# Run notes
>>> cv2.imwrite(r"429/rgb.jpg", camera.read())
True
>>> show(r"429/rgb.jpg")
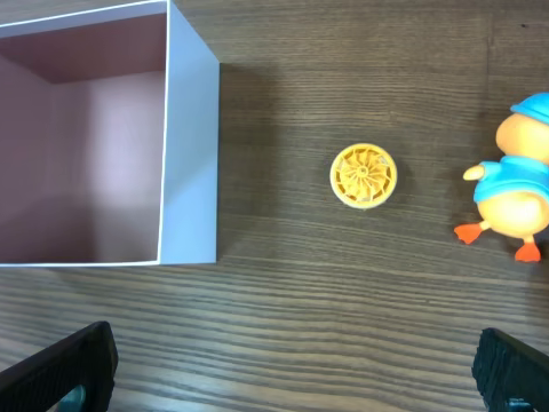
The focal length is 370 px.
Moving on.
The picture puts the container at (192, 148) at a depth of 29.6 centimeters.
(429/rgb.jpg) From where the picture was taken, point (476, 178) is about 25.8 centimeters away.
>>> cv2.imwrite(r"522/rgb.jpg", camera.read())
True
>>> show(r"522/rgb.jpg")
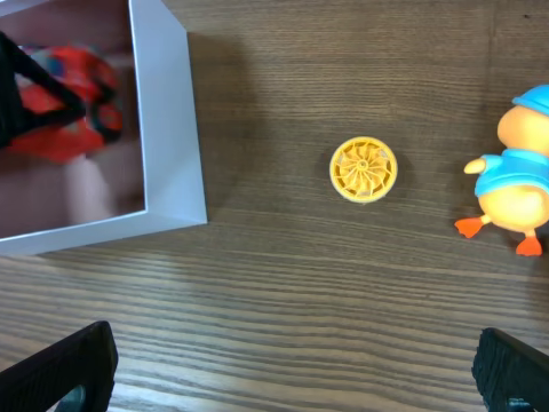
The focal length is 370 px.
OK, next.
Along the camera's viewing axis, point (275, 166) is 32.6 centimeters out.
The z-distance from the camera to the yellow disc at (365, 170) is 28.0 centimeters.
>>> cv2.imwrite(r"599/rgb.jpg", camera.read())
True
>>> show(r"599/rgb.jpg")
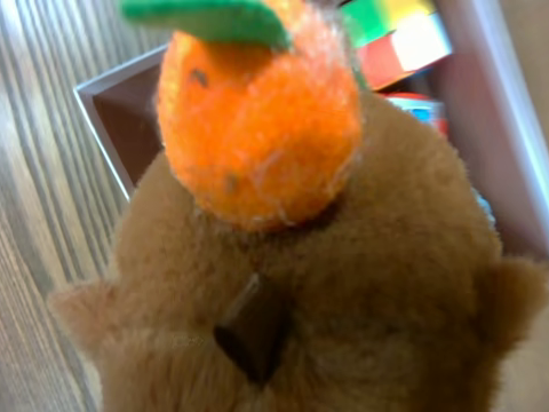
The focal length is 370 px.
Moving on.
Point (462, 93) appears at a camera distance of 21.8 centimeters.
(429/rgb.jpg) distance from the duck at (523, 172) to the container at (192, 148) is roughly 24.1 centimeters
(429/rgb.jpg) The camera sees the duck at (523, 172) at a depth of 24.0 centimeters.
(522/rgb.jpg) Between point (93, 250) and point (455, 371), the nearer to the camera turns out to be point (455, 371).
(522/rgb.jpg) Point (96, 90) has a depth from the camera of 32.5 centimeters.
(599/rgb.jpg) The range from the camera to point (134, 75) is 17.2 centimeters.
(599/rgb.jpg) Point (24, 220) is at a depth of 26.9 centimeters.
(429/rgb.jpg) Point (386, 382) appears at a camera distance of 28.2 centimeters.
